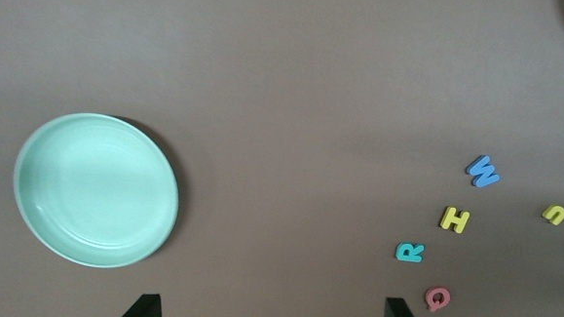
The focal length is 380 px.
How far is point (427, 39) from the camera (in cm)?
46.5
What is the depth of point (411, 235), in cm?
52.2
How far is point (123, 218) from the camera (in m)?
0.495
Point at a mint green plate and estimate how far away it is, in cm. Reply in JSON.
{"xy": [95, 187], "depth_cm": 48.6}
